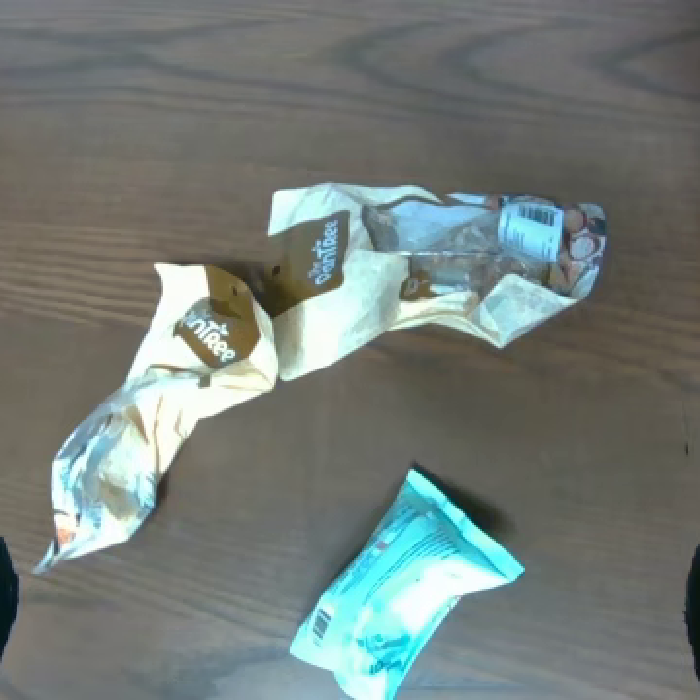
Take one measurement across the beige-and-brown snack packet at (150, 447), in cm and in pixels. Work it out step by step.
Actual span ≈ 18.4 cm
Opposite edges: (96, 549), (239, 281)
Span in the image = √((239 − 96)² + (549 − 281)²) = 304 px
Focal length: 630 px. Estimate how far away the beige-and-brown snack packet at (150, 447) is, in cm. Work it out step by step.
Distance = focal length × actual span ÷ span in the image = 630 × 18.4 ÷ 304 = 38.1 cm
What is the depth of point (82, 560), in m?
0.407
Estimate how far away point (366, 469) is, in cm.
39.8
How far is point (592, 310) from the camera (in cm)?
40.9
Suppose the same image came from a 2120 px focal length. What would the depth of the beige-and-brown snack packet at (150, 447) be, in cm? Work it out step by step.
Distance = focal length × actual span ÷ span in the image = 2120 × 18.4 ÷ 304 = 128.3 cm
